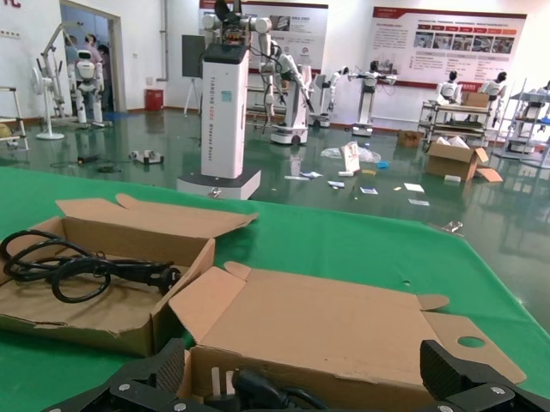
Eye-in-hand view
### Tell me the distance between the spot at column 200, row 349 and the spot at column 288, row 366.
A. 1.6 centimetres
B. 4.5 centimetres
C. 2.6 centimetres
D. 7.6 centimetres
D

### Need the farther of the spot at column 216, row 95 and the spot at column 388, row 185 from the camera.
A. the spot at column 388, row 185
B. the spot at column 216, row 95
A

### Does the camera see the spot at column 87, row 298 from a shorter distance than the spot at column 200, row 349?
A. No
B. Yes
A

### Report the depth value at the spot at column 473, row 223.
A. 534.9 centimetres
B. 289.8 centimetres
B

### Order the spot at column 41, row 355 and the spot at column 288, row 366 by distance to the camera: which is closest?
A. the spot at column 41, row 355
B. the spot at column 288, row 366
B

